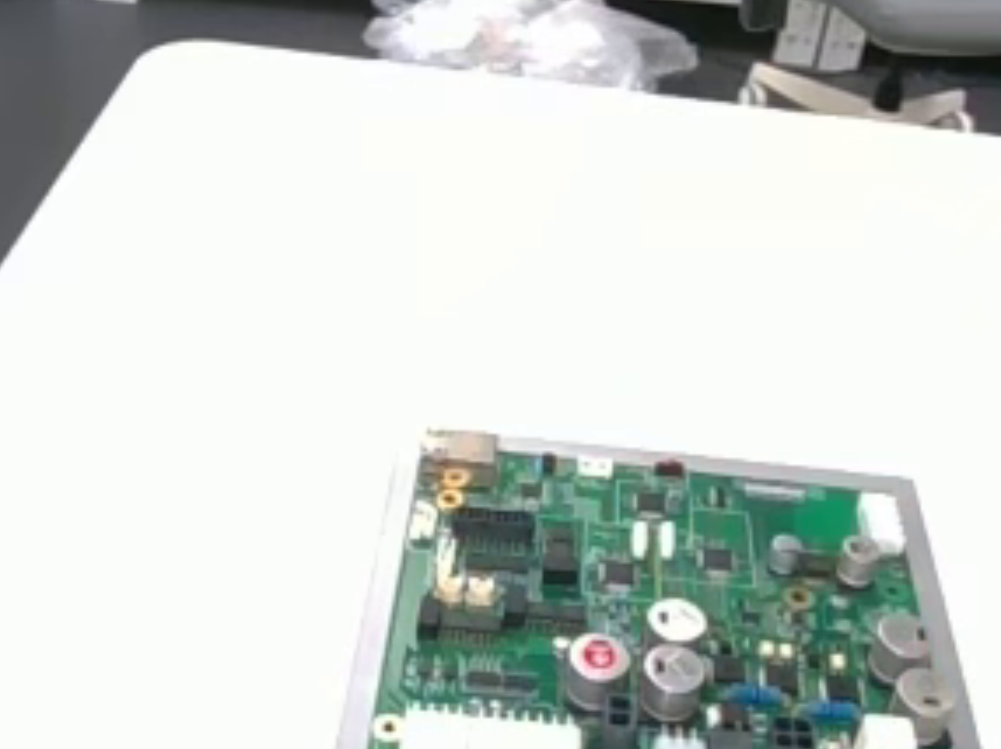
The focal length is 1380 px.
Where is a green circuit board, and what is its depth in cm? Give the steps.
Location: (495, 579)
Opposite edges: (395, 599), (876, 642)
Size in the image = √((876 - 395)² + (642 - 599)²) = 483 px
Real size ≈ 15.8 cm
Depth = focal length × real size / size in the image = 1380 × 15.8 / 483 = 45.1 cm
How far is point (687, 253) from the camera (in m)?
0.903
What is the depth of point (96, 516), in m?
0.652
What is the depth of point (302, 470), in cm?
69.6
